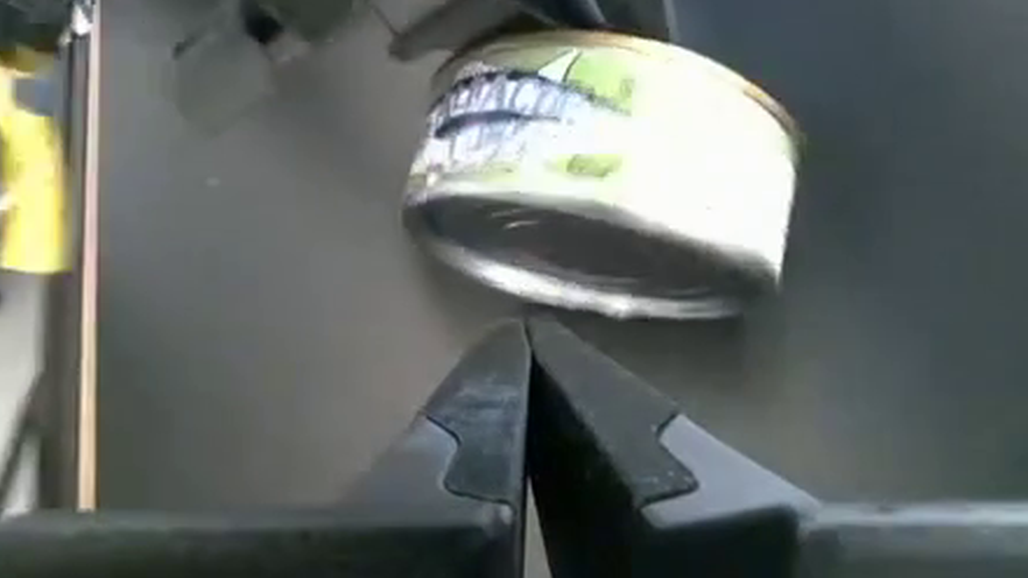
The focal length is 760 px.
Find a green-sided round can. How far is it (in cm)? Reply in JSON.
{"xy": [602, 173], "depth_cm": 14.7}
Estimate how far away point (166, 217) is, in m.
0.299
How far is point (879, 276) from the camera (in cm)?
19.1
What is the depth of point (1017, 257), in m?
0.181
